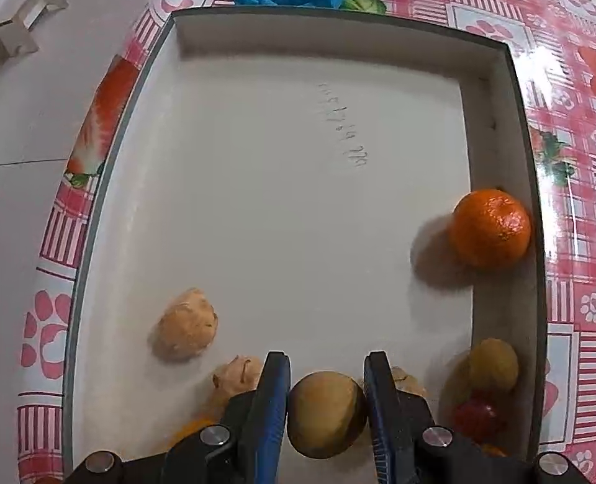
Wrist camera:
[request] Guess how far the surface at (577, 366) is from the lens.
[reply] About 16.7 cm.
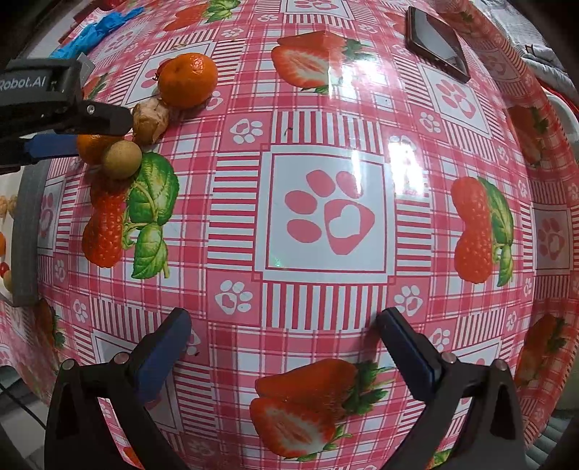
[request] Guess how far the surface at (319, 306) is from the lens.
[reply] About 11.1 cm.
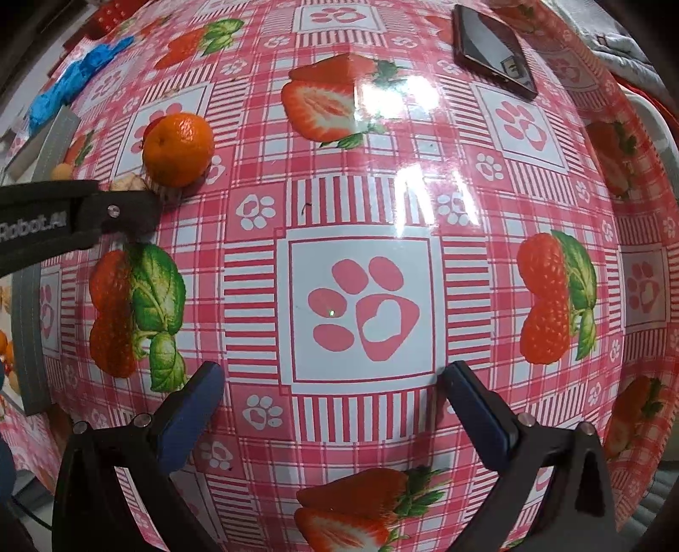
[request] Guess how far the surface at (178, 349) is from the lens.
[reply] About 11.2 cm.
